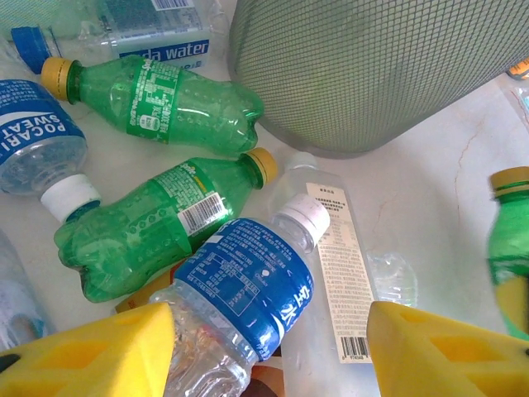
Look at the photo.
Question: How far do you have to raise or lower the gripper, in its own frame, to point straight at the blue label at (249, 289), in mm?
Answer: Move 29 mm down.

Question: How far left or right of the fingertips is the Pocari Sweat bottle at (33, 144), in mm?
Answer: I'd say 143 mm left.

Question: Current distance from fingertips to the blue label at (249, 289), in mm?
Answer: My estimate: 55 mm.

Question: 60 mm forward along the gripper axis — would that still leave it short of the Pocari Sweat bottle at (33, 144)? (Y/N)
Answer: Y.

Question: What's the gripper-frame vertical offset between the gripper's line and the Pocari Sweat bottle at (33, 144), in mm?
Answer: 17 mm up relative to the gripper axis.

